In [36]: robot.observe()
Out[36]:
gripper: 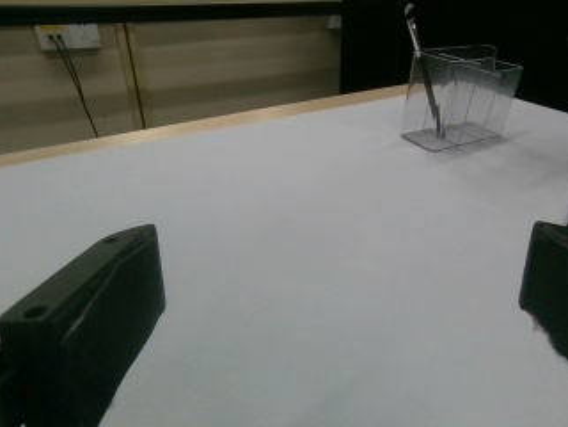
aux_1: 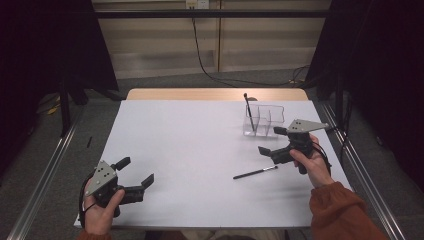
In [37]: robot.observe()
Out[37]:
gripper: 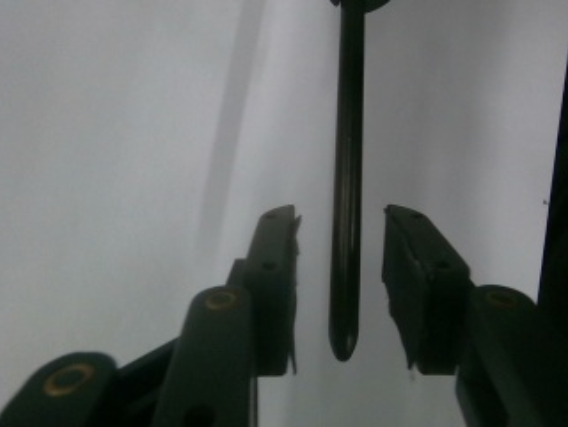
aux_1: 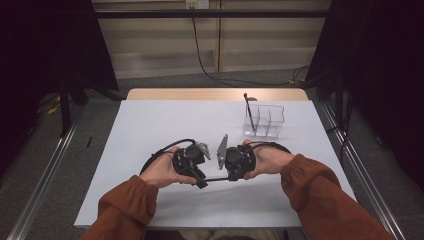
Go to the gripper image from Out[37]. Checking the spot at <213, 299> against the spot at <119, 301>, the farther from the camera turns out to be the spot at <119, 301>.
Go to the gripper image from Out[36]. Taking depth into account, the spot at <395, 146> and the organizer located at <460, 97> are 9 cm apart.
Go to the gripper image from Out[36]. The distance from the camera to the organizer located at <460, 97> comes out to 41 cm.
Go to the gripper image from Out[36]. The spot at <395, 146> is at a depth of 44 cm.
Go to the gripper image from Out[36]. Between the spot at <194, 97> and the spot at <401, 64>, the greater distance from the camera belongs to the spot at <194, 97>.
